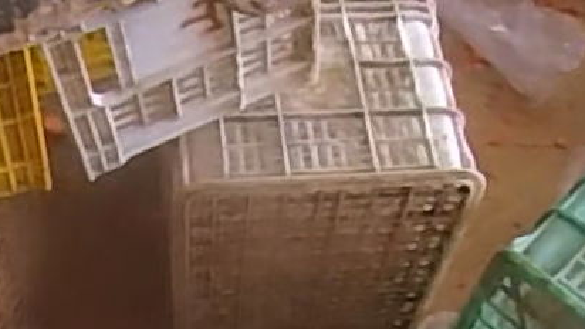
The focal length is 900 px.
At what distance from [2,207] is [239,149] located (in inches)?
11.72

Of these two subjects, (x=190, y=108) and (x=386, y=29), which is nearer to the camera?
(x=190, y=108)

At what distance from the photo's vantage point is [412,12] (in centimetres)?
117.3

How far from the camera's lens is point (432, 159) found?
1.045 meters

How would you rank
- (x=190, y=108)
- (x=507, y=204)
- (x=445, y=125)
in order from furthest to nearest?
(x=507, y=204)
(x=445, y=125)
(x=190, y=108)

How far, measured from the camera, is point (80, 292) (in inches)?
53.14

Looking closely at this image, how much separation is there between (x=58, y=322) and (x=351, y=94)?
588mm

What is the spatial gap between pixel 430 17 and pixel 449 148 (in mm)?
197

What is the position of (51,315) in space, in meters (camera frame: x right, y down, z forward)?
(-0.360, 0.227, 1.323)

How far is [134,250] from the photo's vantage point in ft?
4.561

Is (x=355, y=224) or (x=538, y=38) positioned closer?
(x=355, y=224)

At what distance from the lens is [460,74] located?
1913 mm

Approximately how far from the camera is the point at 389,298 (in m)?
1.251

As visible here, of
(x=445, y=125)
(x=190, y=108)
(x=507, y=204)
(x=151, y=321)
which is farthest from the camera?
(x=507, y=204)

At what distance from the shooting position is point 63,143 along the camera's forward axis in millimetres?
1585

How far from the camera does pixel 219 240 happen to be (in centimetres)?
106.7

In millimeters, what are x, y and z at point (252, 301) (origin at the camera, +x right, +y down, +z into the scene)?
(-54, 184, 1199)

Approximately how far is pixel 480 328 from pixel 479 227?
0.689m

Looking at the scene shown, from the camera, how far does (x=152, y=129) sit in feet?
3.099

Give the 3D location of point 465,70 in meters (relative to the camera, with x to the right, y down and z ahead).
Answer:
(0.363, -0.199, 1.916)

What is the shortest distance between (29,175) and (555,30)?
52.51 inches

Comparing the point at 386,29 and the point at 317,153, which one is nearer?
the point at 317,153

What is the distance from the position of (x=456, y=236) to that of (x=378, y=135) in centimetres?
17.7
